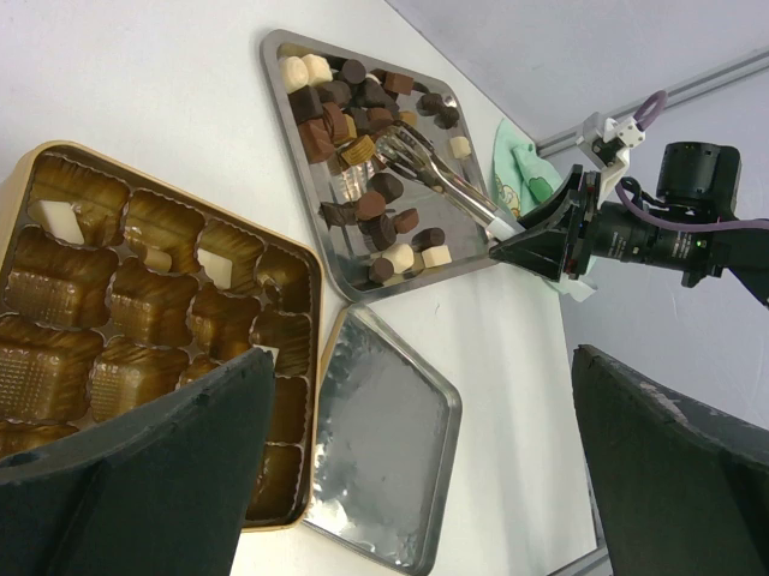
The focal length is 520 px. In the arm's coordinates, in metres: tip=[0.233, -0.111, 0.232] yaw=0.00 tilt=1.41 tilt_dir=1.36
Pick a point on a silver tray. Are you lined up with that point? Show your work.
Silver tray: at (332, 185)
Spot straight below the gripper: (88, 432)
Gap right in the picture ≈ 0.151 m
Gap up in the picture ≈ 0.242 m
Picture right, in the arm's axes = (cos(yaw), sin(yaw)) = (cos(0.00), sin(0.00)) = (1.000, 0.000)
Picture up, in the arm's axes = (-sin(yaw), cos(yaw)) = (0.000, 1.000)
Move = gap right × picture right + gap up × picture up = 0.151 × (1.000, 0.000) + 0.242 × (0.000, 1.000) = (0.151, 0.242) m
New position = tip + move = (0.233, -0.111) + (0.151, 0.242) = (0.384, 0.131) m
Length of the move = √(0.151² + 0.242²) = 0.285 m
Lined up (within 0.02 m)? 0.285 ≥ 0.02, so no
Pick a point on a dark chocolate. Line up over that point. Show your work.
Dark chocolate: at (386, 185)
Spot straight below the gripper: (88, 432)
Gap right in the picture ≈ 0.210 m
Gap up in the picture ≈ 0.270 m
Picture right, in the arm's axes = (cos(yaw), sin(yaw)) = (cos(0.00), sin(0.00)) = (1.000, 0.000)
Picture up, in the arm's axes = (-sin(yaw), cos(yaw)) = (0.000, 1.000)
Move = gap right × picture right + gap up × picture up = 0.210 × (1.000, 0.000) + 0.270 × (0.000, 1.000) = (0.210, 0.270) m
New position = tip + move = (0.233, -0.111) + (0.210, 0.270) = (0.443, 0.159) m
Length of the move = √(0.210² + 0.270²) = 0.342 m
Already lined up (within 0.02 m)? 0.342 ≥ 0.02, so no
